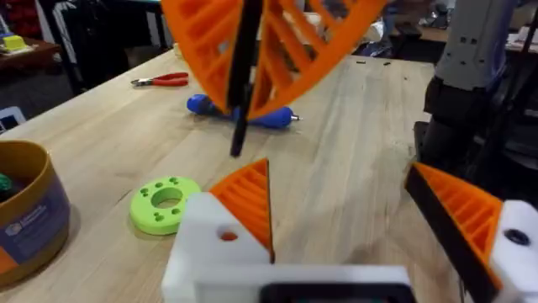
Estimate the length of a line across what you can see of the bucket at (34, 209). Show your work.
Actual size ~ 13.7 cm
Opposite edges: (35, 143), (35, 272)
Size in pixels = 272 - 143 = 129 px
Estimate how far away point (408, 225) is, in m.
0.375
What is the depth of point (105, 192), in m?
0.421
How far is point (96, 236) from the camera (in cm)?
35.9
